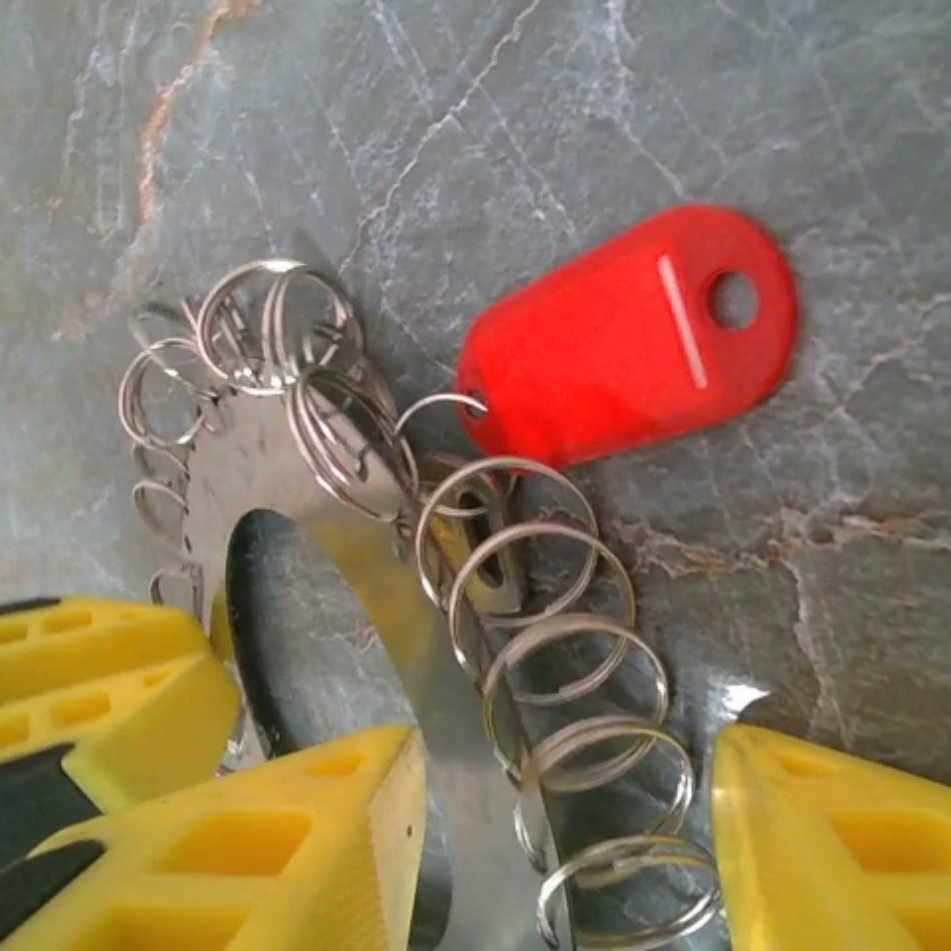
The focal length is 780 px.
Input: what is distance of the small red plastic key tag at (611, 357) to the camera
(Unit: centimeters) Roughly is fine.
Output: It's about 9 cm away.
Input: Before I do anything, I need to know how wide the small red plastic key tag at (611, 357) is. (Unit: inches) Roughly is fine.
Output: The small red plastic key tag at (611, 357): about 1 in.
